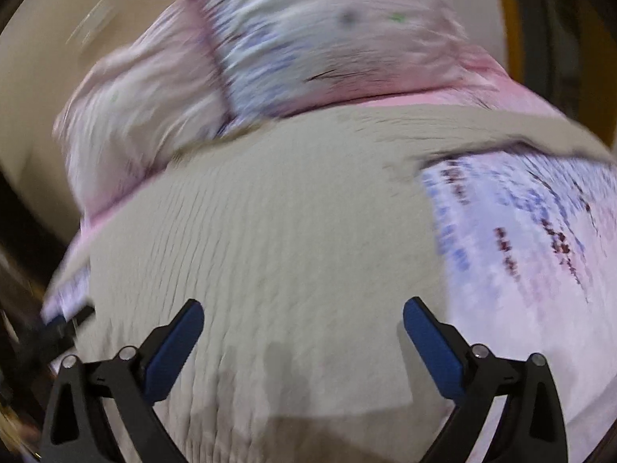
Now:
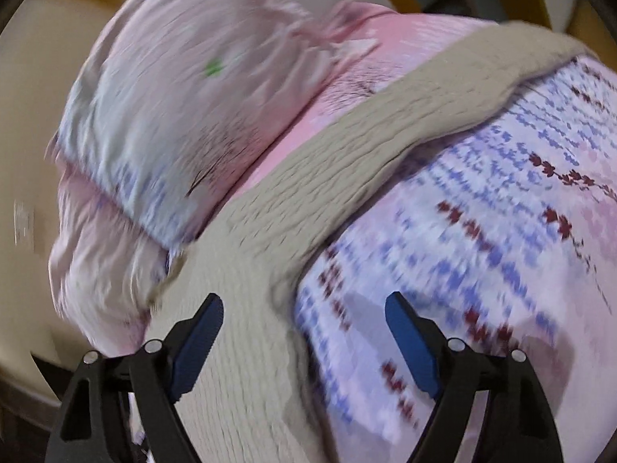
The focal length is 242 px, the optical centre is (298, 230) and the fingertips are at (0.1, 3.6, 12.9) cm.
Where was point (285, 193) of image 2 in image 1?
[413, 120]
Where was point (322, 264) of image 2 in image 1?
[445, 165]
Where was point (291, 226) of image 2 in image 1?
[419, 138]
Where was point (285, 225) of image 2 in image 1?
[412, 136]
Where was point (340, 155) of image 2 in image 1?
[464, 122]
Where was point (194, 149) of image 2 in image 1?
[345, 53]
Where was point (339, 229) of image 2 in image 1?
[460, 154]
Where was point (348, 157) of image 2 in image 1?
[471, 126]
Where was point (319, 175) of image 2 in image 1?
[446, 124]
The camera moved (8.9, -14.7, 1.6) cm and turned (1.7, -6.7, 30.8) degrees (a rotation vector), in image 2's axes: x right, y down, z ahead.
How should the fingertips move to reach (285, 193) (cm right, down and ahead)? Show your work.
Match in image 1: (413, 120)
Lens distortion: too large to triangulate
Depth ≈ 20.8 cm
Right of the camera = (x - centre x) × depth / focal length = (285 - 298) × 20.8 / 242 = -1.1 cm
Down from the camera = (y - centre y) × depth / focal length = (193 - 230) × 20.8 / 242 = -3.2 cm
Offset = (right, down, depth) - fingertips = (-1.1, -3.2, 20.8) - (0.1, 3.6, 12.9) = (-1.2, -6.8, 7.9) cm
Is that point where the fingertips would close? no
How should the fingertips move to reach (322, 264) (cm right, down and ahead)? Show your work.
Match in image 1: (445, 165)
Lens distortion: too large to triangulate
Depth ≈ 16.5 cm
Right of the camera = (x - centre x) × depth / focal length = (322 - 298) × 16.5 / 242 = 1.6 cm
Down from the camera = (y - centre y) × depth / focal length = (264 - 230) × 16.5 / 242 = 2.3 cm
Offset = (right, down, depth) - fingertips = (1.6, 2.3, 16.5) - (0.1, 3.6, 12.9) = (1.5, -1.3, 3.6) cm
Is that point where the fingertips would close? no
